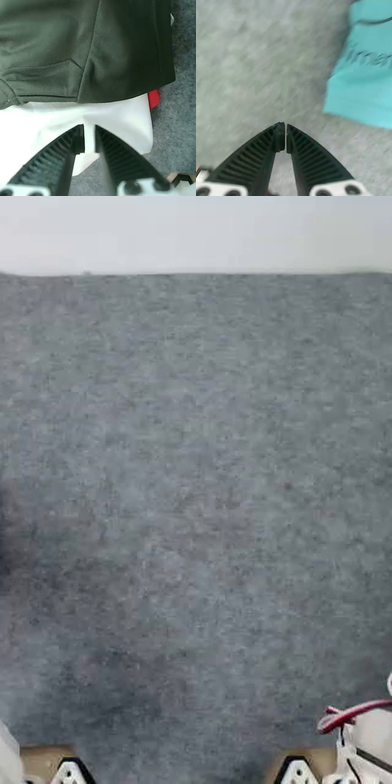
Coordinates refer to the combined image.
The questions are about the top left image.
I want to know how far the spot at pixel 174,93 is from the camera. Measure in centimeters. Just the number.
22
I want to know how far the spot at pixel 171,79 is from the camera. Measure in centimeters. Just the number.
18
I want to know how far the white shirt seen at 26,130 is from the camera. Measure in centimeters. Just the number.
16
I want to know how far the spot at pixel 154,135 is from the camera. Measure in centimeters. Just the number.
23
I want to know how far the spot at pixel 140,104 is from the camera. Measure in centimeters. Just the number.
18
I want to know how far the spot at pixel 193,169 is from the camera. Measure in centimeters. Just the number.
23
